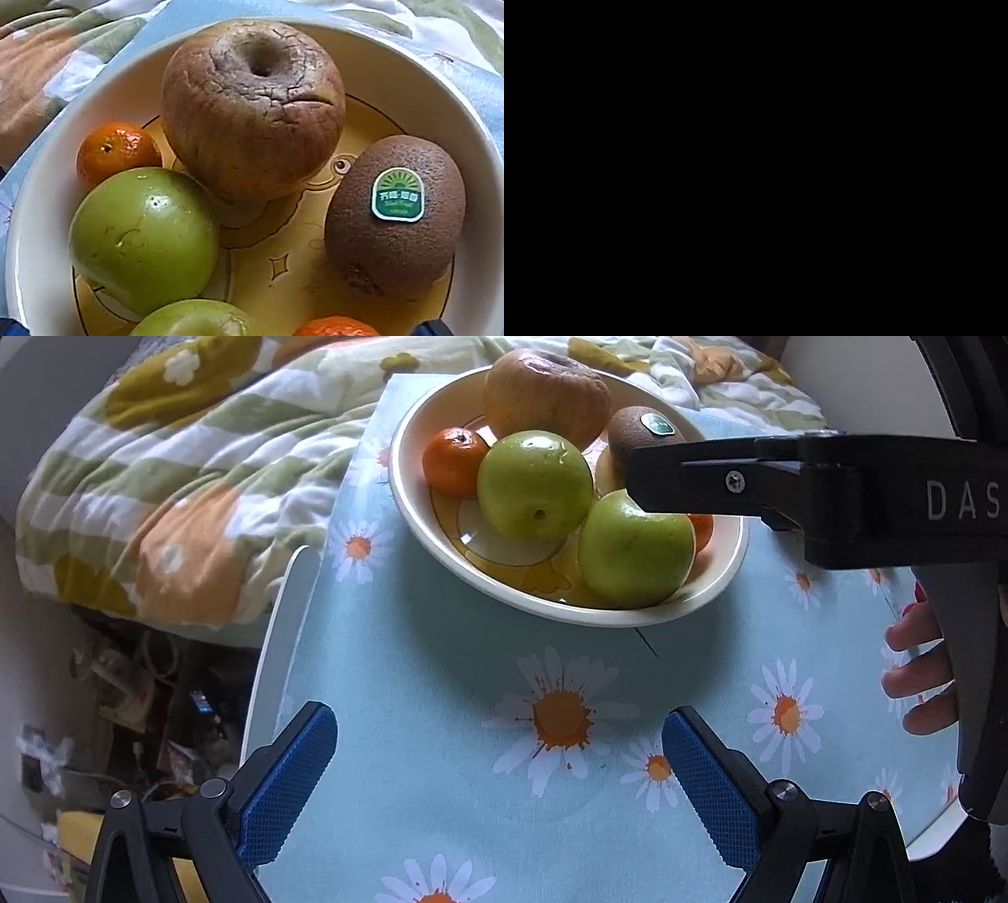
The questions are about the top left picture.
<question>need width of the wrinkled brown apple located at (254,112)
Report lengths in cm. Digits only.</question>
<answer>6.7</answer>
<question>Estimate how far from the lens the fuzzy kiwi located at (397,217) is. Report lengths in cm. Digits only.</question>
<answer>15.1</answer>
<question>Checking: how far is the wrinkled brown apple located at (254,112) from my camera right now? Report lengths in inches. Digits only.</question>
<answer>6.1</answer>
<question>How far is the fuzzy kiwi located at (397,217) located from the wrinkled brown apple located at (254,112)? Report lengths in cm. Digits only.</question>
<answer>5.8</answer>
